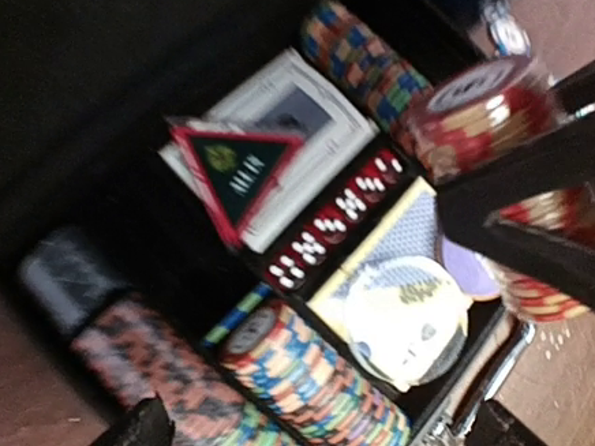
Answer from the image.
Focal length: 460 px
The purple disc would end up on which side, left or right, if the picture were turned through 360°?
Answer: right
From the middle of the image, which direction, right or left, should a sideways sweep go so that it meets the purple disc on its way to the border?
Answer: right
